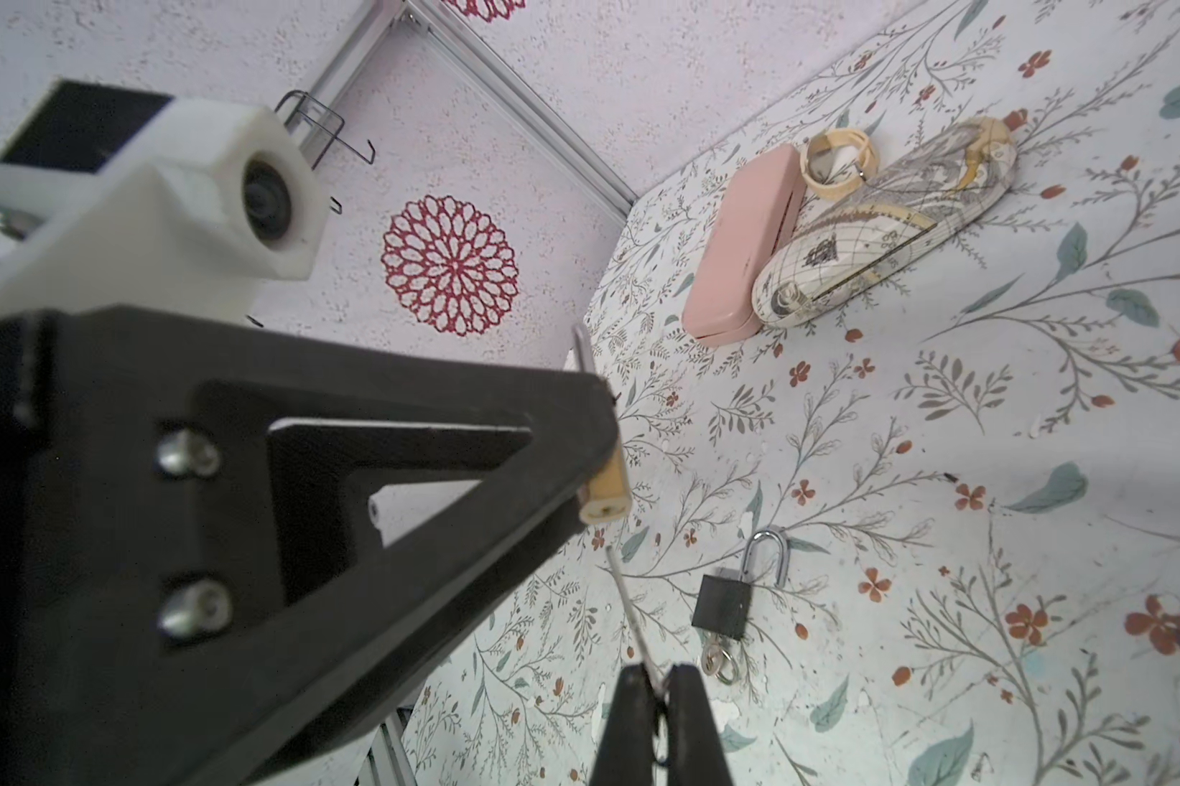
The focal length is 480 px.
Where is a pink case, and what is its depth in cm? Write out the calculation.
Location: (764, 192)
Edge pixels: (713, 346), (782, 145)
Apparent span = √((782 − 713)² + (346 − 145)²) = 213 px
Actual span ≈ 16.8 cm
Distance = focal length × actual span ÷ apparent span = 480 × 16.8 ÷ 213 = 37.9 cm
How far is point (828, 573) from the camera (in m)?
0.240
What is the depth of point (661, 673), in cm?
29.2
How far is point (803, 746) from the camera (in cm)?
21.3
